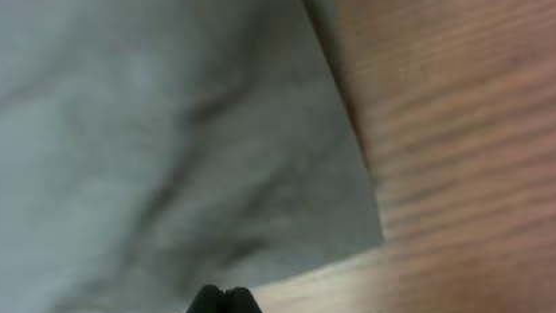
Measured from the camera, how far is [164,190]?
0.164 meters

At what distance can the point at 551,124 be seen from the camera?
16.1 centimetres

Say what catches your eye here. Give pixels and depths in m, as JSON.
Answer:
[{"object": "grey shorts", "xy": [66, 112], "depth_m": 0.151}]

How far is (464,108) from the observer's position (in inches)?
6.18

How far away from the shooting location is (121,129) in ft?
0.502

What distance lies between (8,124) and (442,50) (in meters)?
0.156

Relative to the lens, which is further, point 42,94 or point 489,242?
point 489,242

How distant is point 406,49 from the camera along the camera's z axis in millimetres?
146

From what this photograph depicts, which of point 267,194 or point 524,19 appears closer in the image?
point 524,19

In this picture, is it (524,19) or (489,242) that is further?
(489,242)

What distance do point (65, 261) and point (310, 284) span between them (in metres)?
0.107

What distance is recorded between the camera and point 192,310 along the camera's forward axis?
0.255 ft

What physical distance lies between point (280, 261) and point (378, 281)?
4.4 cm

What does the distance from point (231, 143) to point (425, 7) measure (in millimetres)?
77

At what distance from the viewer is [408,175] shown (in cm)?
17.0

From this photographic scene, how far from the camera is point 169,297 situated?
0.190m

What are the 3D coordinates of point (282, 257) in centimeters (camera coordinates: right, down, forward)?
(0.1, 4.2, 18.6)

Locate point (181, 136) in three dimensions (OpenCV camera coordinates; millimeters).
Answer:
(-35, -7, 155)
